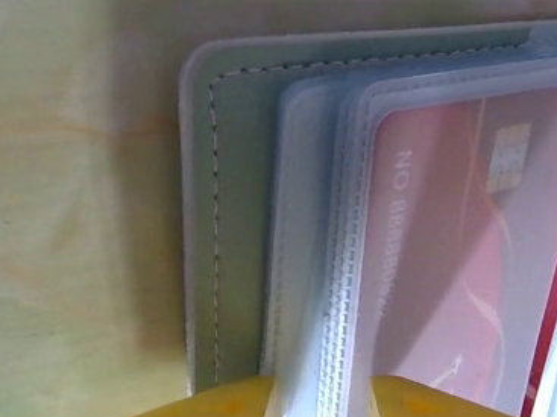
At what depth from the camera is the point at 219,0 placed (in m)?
0.07

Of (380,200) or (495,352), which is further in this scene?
(495,352)

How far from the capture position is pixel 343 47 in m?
0.08

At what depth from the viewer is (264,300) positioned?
0.09m

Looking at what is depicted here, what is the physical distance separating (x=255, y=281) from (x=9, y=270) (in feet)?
0.10

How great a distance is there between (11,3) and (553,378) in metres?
0.13

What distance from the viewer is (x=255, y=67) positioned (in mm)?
74

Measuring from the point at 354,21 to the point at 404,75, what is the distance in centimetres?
1.2

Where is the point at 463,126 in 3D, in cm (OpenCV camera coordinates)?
(2.6, -1.2, 8.2)

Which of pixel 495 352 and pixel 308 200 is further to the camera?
pixel 495 352

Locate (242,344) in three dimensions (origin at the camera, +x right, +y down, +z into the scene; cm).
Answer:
(-0.5, 2.0, 9.1)

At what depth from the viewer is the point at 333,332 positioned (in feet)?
0.29

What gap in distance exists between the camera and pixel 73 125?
2.73 inches

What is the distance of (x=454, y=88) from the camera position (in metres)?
0.08

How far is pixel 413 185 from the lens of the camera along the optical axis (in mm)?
82

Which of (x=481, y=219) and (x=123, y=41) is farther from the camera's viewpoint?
(x=481, y=219)

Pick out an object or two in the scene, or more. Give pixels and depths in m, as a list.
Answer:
- red credit card (468, 258): 0.095 m

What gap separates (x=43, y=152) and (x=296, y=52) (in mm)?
33
